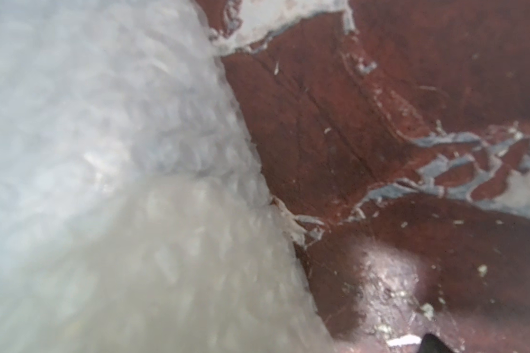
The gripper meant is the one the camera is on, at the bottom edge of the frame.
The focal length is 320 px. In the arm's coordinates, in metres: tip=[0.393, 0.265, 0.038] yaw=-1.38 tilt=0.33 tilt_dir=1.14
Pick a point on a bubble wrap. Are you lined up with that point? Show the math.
Bubble wrap: at (132, 345)
Spot straight below the gripper: (295, 295)
Gap right in the picture ≈ -0.022 m
Gap up in the picture ≈ 0.024 m (measured in the arm's xy plane; from this camera angle, the point appears below the landing spot)
Picture right, in the arm's axes = (cos(yaw), sin(yaw)) = (cos(-1.38), sin(-1.38)) = (0.190, -0.982)
Picture up, in the arm's axes = (-sin(yaw), cos(yaw)) = (0.982, 0.190)
Move = gap right × picture right + gap up × picture up = -0.022 × (0.190, -0.982) + 0.024 × (0.982, 0.190) = (0.019, 0.026) m
Goal = tip + move = (0.393, 0.265) + (0.019, 0.026) = (0.412, 0.291) m
Distance to move = √(0.019² + 0.026²) = 0.032 m
Lined up (within 0.02 m)? 0.032 ≥ 0.02, so no
